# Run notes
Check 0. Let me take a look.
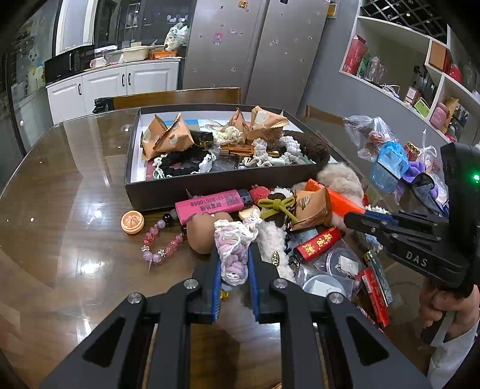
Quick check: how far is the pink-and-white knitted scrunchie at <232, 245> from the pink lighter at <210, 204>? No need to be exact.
7 centimetres

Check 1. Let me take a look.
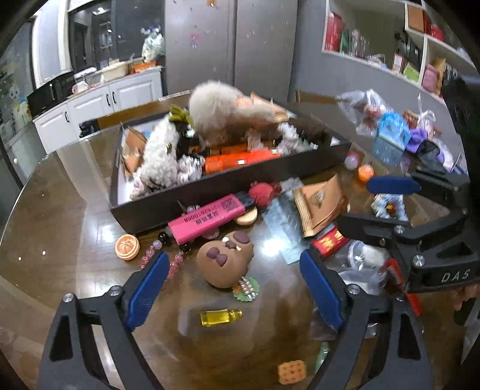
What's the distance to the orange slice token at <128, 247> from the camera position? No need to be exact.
14 centimetres

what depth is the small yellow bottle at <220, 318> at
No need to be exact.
11 centimetres

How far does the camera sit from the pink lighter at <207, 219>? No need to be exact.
15 centimetres

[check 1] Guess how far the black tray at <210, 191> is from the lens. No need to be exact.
16 centimetres

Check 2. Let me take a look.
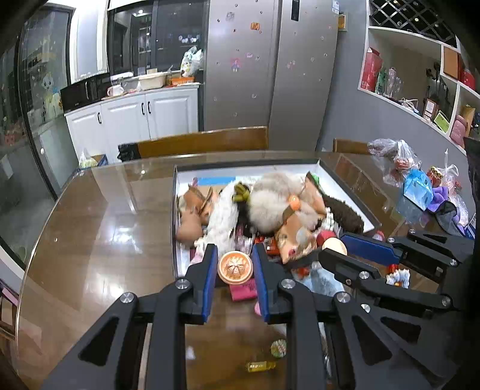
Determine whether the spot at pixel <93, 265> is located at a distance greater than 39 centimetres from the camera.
no

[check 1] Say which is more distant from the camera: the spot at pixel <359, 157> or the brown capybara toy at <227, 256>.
the spot at pixel <359, 157>

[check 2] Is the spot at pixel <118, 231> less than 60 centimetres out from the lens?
yes

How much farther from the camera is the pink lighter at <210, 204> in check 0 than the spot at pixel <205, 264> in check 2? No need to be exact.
8 centimetres

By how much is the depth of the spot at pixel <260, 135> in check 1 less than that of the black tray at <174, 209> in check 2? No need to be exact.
4 centimetres

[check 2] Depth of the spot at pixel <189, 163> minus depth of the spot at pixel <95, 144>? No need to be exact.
-91 centimetres

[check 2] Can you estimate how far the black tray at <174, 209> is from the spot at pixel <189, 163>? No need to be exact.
19 centimetres

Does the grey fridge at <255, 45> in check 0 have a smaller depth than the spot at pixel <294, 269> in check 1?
no

